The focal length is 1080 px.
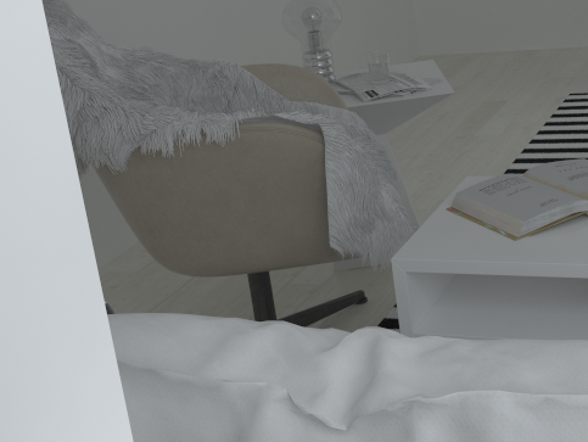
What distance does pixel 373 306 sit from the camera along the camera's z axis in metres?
2.94

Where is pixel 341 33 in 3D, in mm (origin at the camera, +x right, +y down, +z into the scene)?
(233, -921, 5259)

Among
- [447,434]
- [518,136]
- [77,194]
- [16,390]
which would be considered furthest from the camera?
[518,136]

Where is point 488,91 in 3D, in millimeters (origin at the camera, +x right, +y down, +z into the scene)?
(938, -621, 5144)

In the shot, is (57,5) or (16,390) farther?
(57,5)

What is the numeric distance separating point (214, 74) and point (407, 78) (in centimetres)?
62

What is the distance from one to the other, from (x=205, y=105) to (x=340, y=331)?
205cm

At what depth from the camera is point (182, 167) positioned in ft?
7.48

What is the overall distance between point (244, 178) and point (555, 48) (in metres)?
4.04

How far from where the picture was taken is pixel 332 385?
71 centimetres

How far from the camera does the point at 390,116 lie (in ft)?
9.98

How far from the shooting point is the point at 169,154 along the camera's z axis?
7.21ft

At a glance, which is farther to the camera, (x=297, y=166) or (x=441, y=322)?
(x=297, y=166)

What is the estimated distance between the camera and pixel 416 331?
187cm

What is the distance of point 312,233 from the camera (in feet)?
7.78

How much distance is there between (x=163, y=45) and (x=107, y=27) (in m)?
0.33

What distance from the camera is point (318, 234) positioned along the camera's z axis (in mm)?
2374

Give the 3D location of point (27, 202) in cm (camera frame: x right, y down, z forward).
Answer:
(-8, -1, 32)

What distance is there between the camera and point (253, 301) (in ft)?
8.88

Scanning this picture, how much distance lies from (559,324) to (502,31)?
14.5 feet

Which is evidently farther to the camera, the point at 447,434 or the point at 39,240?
the point at 447,434

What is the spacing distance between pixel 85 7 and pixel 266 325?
2867 millimetres

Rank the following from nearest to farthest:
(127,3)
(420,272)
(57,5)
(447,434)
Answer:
1. (447,434)
2. (420,272)
3. (57,5)
4. (127,3)
